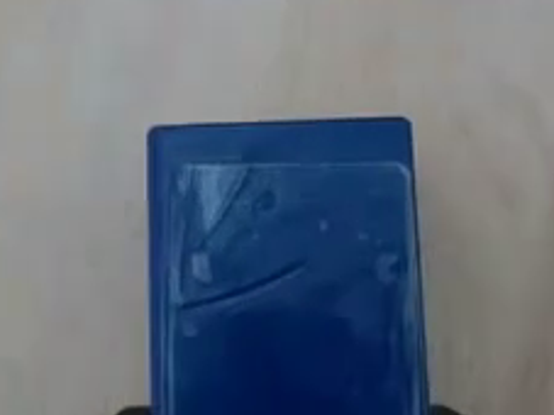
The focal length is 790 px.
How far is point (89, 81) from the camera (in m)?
0.124
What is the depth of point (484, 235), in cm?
11.7
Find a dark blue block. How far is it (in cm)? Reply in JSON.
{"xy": [286, 321], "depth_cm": 9.2}
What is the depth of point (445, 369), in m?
0.114
